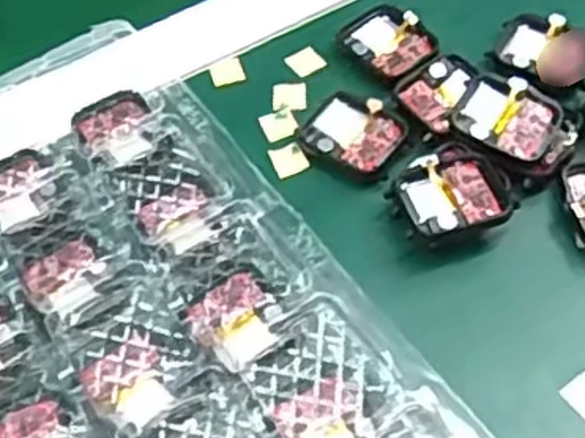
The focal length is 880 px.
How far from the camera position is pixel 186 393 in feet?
1.067

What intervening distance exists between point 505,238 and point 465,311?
0.121ft

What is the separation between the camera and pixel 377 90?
16.33 inches

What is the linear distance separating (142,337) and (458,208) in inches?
5.46

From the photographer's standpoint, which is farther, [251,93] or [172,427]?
[251,93]

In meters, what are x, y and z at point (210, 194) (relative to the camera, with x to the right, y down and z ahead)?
(-0.035, -0.010, 0.370)

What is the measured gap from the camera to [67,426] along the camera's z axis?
324 mm

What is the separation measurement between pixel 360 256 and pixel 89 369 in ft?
0.404

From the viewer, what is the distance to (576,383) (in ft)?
1.129

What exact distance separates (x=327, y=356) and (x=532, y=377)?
3.23 inches

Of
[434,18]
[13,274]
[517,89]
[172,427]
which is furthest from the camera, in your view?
[434,18]

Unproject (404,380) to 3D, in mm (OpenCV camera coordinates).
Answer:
(40, 58, 323)

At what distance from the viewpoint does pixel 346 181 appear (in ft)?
1.310

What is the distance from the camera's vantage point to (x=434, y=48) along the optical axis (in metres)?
0.429

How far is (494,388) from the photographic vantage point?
13.65 inches

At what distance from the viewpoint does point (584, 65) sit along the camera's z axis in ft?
1.368

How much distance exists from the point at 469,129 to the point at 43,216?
187mm

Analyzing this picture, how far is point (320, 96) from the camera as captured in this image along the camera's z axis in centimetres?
42.4

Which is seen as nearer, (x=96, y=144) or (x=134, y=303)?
(x=134, y=303)

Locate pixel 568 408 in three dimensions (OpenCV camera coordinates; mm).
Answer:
(102, 71, 339)

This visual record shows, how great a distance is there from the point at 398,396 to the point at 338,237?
8.7cm

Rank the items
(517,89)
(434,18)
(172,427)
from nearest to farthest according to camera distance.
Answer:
1. (172,427)
2. (517,89)
3. (434,18)
